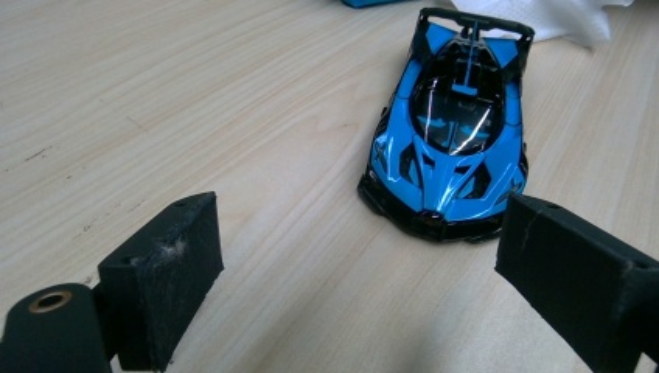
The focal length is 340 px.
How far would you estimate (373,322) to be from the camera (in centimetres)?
12.3

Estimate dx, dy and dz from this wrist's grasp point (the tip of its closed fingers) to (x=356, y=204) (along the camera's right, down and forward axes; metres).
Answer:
(0.003, 0.001, 0.043)

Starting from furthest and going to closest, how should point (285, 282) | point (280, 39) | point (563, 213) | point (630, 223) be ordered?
point (280, 39), point (630, 223), point (285, 282), point (563, 213)

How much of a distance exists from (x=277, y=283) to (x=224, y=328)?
0.080ft

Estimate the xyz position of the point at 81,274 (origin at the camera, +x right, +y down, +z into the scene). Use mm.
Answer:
(-97, 34, 131)

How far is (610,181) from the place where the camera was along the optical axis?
0.560ft

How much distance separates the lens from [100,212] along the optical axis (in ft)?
0.487

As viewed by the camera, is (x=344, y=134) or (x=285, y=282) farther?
(x=344, y=134)

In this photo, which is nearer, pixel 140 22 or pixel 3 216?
pixel 3 216

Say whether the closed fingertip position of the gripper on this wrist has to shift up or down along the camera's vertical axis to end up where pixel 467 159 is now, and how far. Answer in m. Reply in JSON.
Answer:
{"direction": "up", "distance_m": 0.019}

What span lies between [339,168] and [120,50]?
17.9 centimetres

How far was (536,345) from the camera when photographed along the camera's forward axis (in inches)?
4.74

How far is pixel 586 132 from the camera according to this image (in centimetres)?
19.3

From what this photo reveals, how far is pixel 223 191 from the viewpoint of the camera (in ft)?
0.517

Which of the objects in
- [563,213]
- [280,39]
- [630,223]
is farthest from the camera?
[280,39]

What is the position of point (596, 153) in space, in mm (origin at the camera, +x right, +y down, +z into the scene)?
(146, -18, 183)

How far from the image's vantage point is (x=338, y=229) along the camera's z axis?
14.8cm

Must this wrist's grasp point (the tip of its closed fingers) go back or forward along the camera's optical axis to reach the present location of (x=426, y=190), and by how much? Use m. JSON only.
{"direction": "forward", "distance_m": 0.026}

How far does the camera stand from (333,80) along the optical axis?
0.215 meters

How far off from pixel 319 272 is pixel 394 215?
0.130 ft

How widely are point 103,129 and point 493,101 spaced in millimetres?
202

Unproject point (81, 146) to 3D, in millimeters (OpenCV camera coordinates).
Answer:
(-127, -20, 172)

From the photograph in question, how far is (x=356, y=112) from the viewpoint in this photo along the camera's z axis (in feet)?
0.644

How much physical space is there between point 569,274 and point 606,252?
0.034 ft

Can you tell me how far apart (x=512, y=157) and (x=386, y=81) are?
3.88 inches

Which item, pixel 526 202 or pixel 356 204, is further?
pixel 356 204

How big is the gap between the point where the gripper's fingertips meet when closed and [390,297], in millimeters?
41
